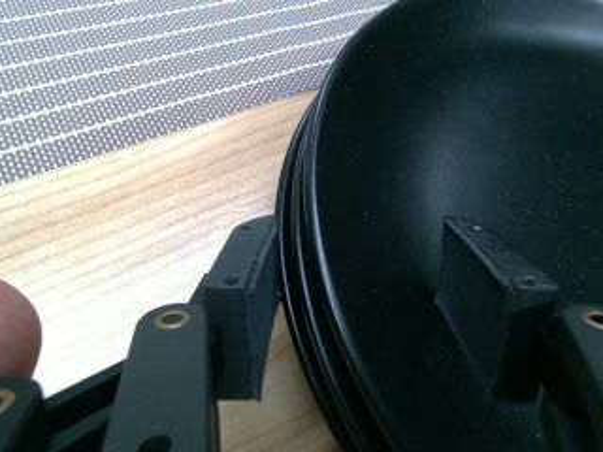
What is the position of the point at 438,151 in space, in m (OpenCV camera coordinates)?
(0.048, -0.026, 0.140)

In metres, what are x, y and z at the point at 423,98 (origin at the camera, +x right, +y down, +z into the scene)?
(0.043, -0.045, 0.143)

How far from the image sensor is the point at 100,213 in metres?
0.137

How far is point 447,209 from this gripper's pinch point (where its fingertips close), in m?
0.039

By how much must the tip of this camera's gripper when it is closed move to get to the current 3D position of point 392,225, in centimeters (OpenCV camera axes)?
(1.0, -0.7, 0.3)

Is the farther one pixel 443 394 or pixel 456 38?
pixel 456 38

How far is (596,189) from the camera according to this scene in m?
0.158

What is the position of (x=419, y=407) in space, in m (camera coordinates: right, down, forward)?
(0.026, 0.040, 0.089)

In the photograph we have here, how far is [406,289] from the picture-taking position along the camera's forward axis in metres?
0.105

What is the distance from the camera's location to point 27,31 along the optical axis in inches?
6.57

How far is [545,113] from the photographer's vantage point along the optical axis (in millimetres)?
164

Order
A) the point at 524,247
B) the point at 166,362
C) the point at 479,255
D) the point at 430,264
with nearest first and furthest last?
1. the point at 166,362
2. the point at 479,255
3. the point at 430,264
4. the point at 524,247

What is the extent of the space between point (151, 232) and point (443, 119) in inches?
4.31

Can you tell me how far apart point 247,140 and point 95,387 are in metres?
0.113

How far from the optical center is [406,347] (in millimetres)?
96

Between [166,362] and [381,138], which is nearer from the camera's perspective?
[166,362]

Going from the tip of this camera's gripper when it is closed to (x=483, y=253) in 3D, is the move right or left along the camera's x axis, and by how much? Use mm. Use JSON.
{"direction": "right", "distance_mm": 19}

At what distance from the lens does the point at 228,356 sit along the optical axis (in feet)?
0.235

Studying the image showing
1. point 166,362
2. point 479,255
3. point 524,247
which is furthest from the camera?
point 524,247

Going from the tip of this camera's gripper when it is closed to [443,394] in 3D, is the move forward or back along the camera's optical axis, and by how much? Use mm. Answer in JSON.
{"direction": "back", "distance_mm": 19}

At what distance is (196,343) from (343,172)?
0.062 metres

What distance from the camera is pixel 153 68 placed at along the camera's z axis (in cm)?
16.9

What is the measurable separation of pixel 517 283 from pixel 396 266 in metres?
0.042

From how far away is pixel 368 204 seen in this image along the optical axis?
0.111 m

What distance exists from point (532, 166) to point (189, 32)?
15.6 cm

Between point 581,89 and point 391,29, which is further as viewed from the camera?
point 581,89
